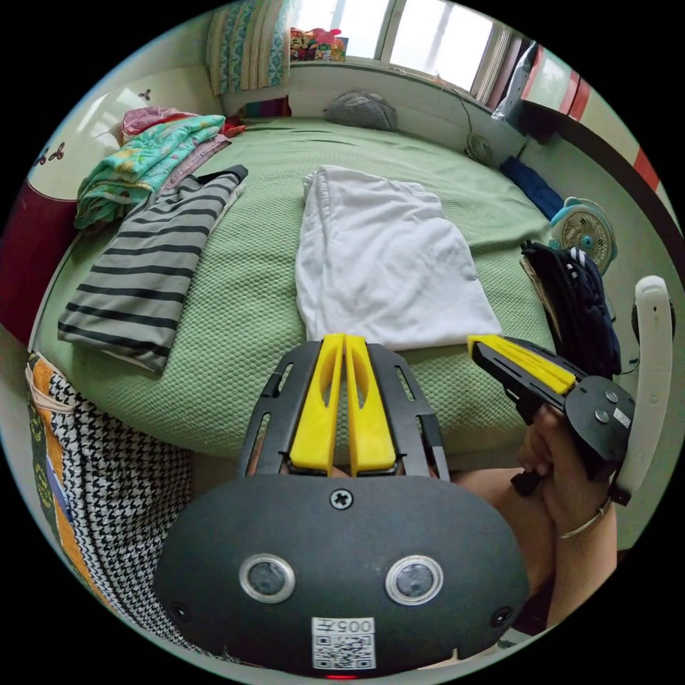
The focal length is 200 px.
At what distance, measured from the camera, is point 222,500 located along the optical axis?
4.3cm

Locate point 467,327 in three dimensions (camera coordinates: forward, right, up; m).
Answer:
(0.256, 0.175, 0.028)

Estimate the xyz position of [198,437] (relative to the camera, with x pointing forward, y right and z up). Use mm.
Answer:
(208, -195, -120)

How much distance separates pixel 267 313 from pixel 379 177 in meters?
0.36

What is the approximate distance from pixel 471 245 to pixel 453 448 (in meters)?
0.38

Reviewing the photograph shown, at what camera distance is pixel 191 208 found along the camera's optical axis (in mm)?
228

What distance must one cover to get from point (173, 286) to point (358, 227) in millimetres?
291

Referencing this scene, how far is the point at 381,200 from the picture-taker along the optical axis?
0.32 meters

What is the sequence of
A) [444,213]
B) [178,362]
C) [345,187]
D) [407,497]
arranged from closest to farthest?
[407,497] < [178,362] < [345,187] < [444,213]

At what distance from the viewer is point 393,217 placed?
0.31 metres

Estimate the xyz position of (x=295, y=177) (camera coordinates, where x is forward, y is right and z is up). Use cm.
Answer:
(35.8, -11.6, 39.3)

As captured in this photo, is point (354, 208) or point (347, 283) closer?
point (347, 283)

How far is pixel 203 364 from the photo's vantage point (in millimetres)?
214

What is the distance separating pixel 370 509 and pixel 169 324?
297mm

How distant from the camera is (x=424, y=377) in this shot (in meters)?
0.24

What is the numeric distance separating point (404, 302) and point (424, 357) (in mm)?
76

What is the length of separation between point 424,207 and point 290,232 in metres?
0.28

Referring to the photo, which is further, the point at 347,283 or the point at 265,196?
the point at 265,196

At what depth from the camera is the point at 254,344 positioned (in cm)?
23.1

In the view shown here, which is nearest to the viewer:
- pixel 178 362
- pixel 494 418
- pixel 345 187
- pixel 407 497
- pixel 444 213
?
pixel 407 497

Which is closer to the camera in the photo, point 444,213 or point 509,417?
point 509,417

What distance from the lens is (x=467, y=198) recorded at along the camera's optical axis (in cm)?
43.7

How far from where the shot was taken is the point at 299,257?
257 millimetres
